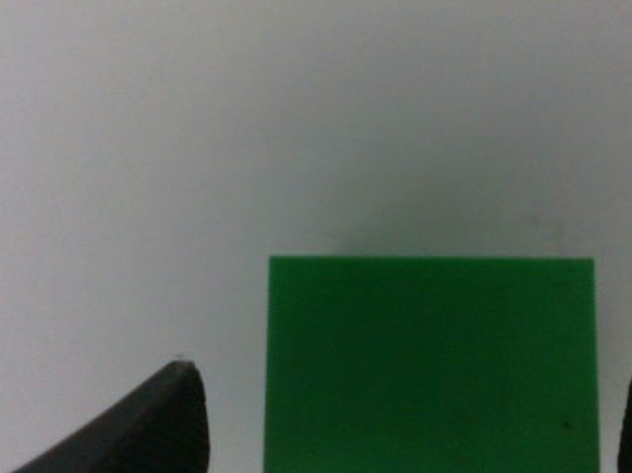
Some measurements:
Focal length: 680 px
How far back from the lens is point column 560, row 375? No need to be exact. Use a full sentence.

The depth of point column 560, row 375 is 10 cm.

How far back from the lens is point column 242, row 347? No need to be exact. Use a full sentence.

The depth of point column 242, row 347 is 14 cm.

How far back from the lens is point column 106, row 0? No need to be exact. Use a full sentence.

The depth of point column 106, row 0 is 15 cm.

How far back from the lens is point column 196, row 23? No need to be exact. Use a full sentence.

The depth of point column 196, row 23 is 15 cm.

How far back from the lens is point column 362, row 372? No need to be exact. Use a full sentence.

The depth of point column 362, row 372 is 11 cm.

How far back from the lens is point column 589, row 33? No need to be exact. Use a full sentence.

The depth of point column 589, row 33 is 14 cm.

